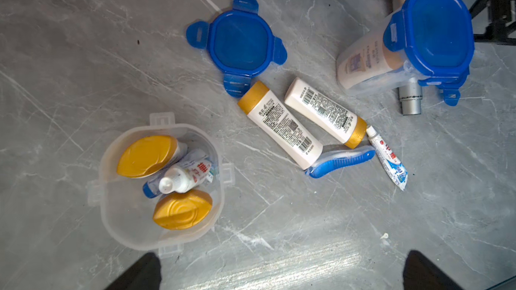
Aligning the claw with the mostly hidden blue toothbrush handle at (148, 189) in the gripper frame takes 10.3 centimeters to the left and 4.1 centimeters down.
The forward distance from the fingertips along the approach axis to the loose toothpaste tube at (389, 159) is 24.1 centimeters.
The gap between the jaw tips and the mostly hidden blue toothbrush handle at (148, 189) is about 14.1 centimeters.
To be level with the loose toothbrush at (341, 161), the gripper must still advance 22.1 centimeters.
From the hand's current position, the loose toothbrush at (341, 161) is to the right.
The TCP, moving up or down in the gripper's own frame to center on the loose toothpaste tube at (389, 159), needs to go 12.1 centimeters down.
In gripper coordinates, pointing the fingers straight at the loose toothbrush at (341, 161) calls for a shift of 7.8 centimeters to the right and 11.0 centimeters down.
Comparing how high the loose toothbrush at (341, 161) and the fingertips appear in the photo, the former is higher.
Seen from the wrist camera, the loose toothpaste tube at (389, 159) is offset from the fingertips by 15.5 centimeters to the right.
